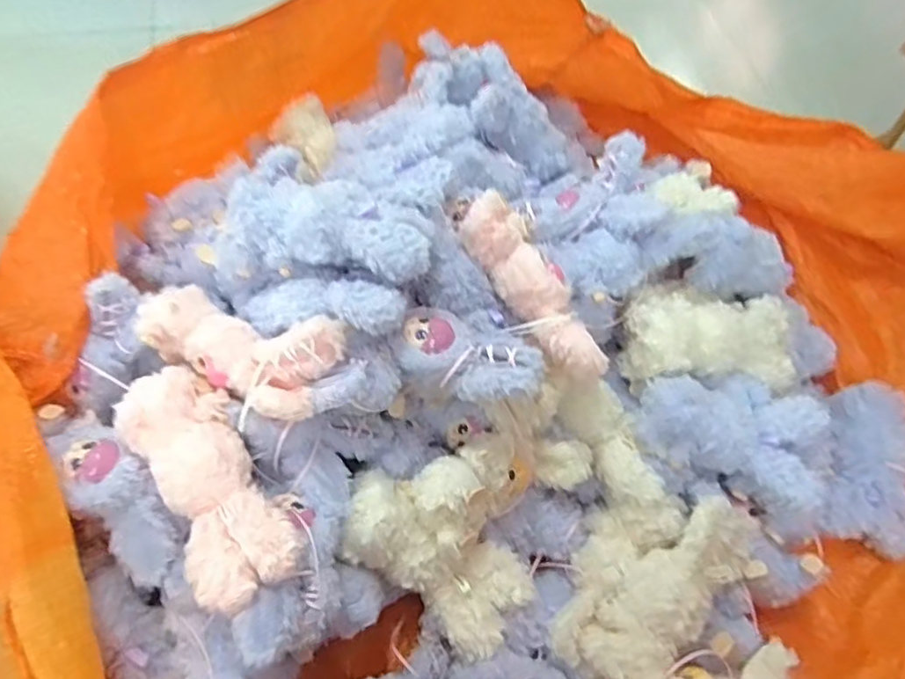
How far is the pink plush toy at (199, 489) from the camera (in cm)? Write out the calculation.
Endpoints: (140, 377), (252, 600)
True size ≈ 24.1 cm
Size in pixels = sqrt((252 - 140)^2 + (600 - 377)^2) = 250 px
Focal length ≈ 600 px
Distance from the camera = focal length * true size / size in pixels = 600 * 24.1 / 250 = 57.8 cm
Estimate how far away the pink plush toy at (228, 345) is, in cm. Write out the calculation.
Endpoints: (136, 312), (341, 360)
True size ≈ 21.7 cm
Size in pixels = sqrt((341 - 136)^2 + (360 - 312)^2) = 211 px
Distance from the camera = focal length * true size / size in pixels = 600 * 21.7 / 211 = 61.7 cm
